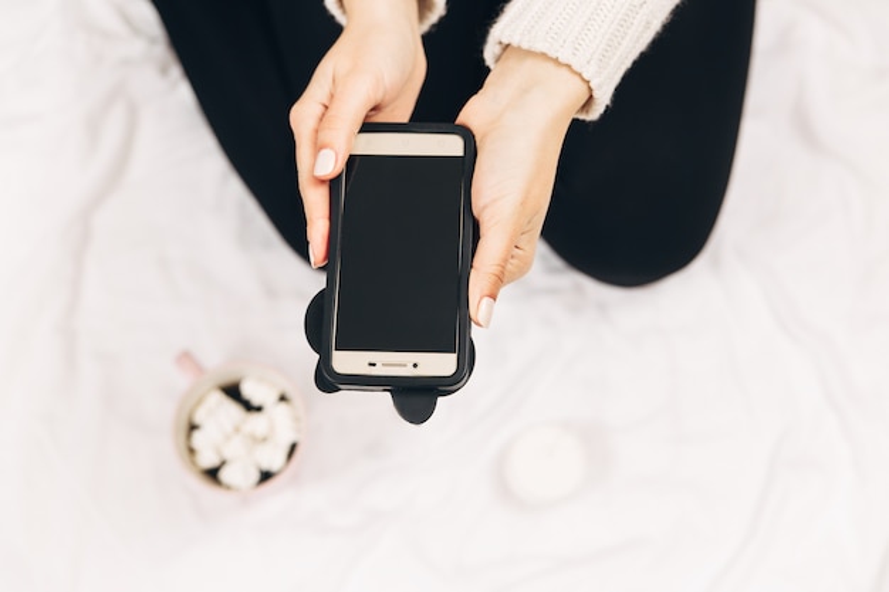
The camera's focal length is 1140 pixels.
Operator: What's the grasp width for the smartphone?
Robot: About 79 mm.
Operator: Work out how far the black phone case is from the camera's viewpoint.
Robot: About 648 mm.
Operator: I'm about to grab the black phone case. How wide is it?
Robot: About 83 mm.
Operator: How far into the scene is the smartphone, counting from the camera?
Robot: About 645 mm.
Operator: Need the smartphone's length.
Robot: About 148 mm.
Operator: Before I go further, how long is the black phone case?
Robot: About 162 mm.
